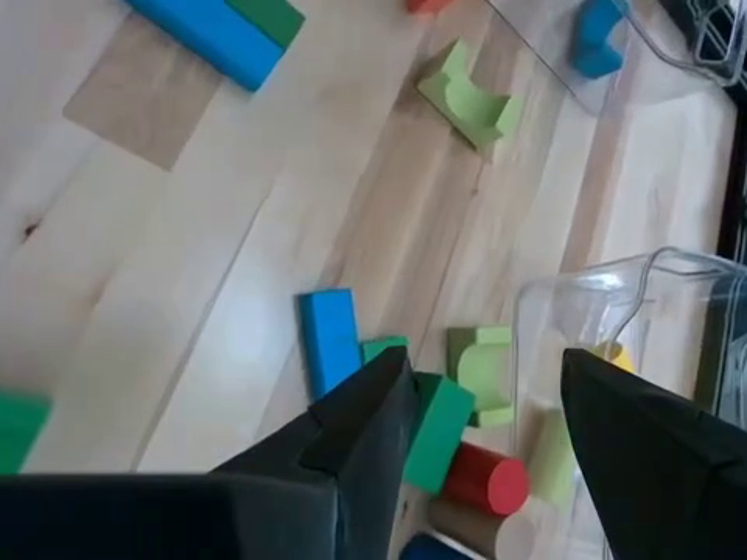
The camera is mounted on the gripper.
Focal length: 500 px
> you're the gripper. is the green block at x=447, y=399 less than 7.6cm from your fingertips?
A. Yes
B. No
B
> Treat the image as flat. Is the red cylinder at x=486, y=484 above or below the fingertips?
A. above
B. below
B
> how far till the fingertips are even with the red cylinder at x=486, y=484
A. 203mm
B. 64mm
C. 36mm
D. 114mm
D
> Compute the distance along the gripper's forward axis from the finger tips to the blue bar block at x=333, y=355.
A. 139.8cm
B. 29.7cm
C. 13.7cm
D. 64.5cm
C
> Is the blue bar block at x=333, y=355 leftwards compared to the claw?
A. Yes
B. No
A
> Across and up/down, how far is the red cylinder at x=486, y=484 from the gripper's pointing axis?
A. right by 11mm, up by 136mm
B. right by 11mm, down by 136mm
B
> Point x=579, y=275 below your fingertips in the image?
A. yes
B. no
B
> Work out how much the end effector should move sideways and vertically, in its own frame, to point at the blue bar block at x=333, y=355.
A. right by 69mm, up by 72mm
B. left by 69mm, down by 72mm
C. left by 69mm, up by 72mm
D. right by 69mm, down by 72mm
B
